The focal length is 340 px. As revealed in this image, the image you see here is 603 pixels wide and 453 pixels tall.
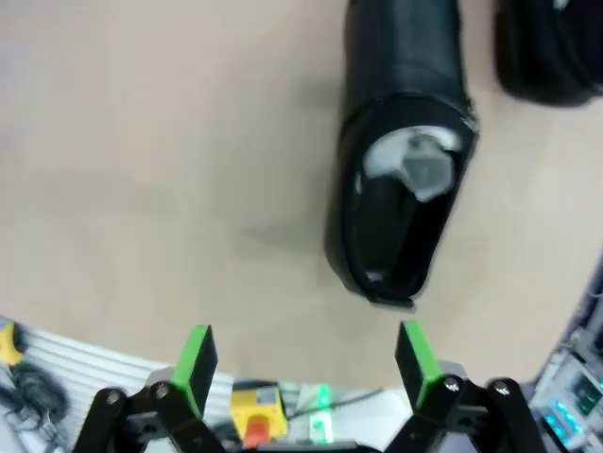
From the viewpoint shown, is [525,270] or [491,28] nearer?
[491,28]

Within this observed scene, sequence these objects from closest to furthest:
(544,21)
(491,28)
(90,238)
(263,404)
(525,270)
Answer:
(544,21) → (491,28) → (90,238) → (525,270) → (263,404)

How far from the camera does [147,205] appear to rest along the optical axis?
25.7 centimetres

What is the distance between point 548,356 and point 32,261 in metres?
0.63

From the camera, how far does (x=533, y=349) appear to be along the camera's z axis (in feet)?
1.13

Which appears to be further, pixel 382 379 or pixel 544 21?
pixel 382 379

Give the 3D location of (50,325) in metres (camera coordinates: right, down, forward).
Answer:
(-0.273, 0.106, 0.291)

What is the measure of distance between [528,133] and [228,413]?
1.931 ft

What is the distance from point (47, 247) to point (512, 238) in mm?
445

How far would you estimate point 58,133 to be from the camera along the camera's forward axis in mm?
229

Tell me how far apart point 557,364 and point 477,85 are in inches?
85.60

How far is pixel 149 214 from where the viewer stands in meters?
0.26

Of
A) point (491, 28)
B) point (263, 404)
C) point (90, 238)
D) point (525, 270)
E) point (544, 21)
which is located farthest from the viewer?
point (263, 404)

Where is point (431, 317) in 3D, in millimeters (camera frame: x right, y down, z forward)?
(127, 88, 311)

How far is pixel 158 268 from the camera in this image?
0.28 m

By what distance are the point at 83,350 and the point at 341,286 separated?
18.08 inches

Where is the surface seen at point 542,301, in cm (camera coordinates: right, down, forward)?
(27.6, 8.4, 31.8)

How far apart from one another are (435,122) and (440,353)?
0.877ft

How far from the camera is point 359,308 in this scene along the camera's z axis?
0.30 meters

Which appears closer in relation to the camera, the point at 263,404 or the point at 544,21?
the point at 544,21

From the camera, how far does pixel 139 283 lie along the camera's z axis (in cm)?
27.9

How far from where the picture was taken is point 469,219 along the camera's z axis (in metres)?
0.28

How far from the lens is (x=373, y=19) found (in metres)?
0.18
